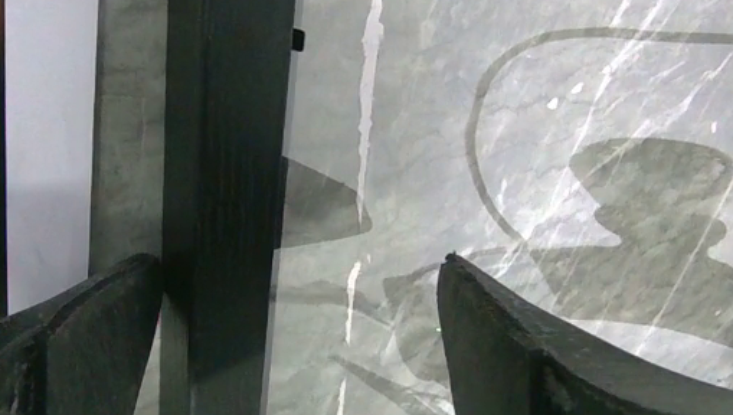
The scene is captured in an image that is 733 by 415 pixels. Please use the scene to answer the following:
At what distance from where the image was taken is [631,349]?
0.285 meters

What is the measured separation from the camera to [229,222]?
145mm

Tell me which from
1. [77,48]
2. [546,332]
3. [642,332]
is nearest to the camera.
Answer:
[546,332]

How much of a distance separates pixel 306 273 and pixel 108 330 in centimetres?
6.8

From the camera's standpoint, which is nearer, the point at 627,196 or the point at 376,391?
the point at 376,391

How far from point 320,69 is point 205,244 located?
0.168 ft

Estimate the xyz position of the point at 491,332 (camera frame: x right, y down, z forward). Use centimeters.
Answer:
(2.0, 2.0, 10.5)

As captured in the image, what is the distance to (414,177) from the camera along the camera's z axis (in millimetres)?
183

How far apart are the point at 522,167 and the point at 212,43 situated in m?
0.116

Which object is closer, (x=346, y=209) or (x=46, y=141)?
(x=46, y=141)

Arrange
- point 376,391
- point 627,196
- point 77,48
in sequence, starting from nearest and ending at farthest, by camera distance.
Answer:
point 77,48, point 376,391, point 627,196

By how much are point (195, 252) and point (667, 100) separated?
0.592 ft

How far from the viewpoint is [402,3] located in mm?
159

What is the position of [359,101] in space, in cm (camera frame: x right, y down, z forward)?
(-0.2, -2.8, 16.3)

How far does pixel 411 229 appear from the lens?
0.189 meters

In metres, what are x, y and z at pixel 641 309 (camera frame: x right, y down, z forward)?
(0.117, 0.043, 0.277)

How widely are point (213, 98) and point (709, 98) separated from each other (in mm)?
200

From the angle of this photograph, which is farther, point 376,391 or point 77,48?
point 376,391

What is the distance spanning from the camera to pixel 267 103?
0.141m

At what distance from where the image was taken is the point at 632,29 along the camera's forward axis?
20.8 cm

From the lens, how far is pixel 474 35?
0.573 feet

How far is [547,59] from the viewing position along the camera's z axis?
0.193 metres

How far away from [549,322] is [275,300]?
0.089 meters
